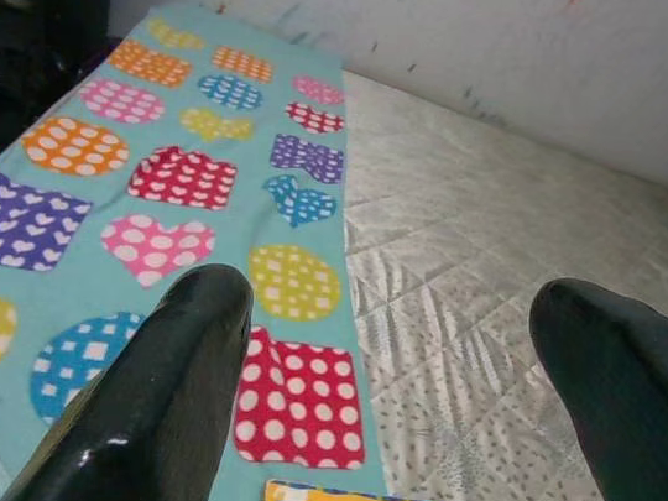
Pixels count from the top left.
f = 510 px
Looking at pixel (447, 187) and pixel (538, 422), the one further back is pixel (447, 187).
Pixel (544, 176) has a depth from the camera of 1.317 meters.
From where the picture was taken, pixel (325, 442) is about 0.482 meters away.
